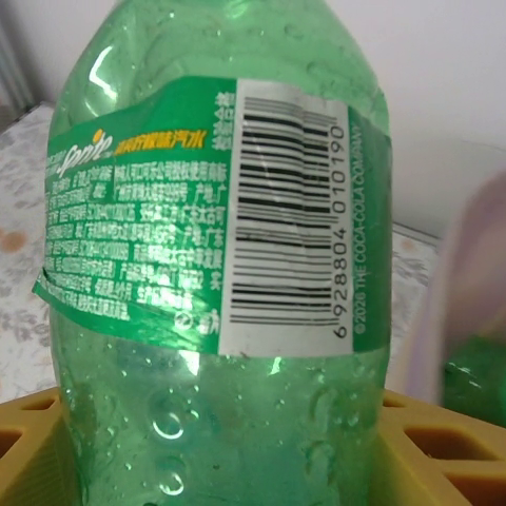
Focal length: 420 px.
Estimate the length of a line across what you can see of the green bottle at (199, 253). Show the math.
Real size ≈ 5.5 cm
Opposite edges: (46, 253), (390, 253)
Size in pixels = 390 - 46 = 344 px
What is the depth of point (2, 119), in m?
0.852
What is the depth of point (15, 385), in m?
0.471
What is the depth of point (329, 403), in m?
0.057
